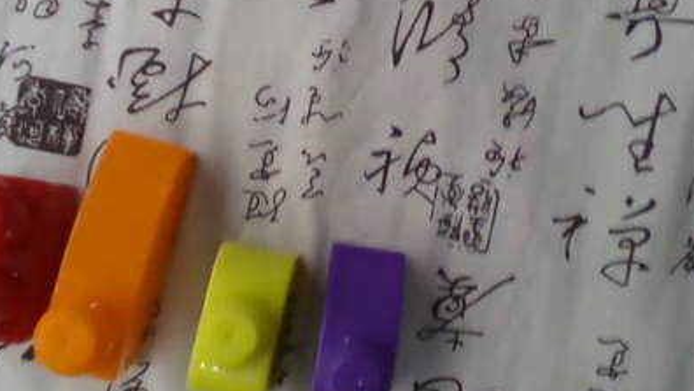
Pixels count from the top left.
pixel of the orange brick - column 118, row 253
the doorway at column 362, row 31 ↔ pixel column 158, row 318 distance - Doorway not found.
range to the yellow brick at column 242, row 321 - 11.3 inches.
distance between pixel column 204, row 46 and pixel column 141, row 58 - 1.1 inches.
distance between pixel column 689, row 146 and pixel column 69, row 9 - 10.8 inches.
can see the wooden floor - No.
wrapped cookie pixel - Not in this picture.
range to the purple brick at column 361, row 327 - 12.0 inches.
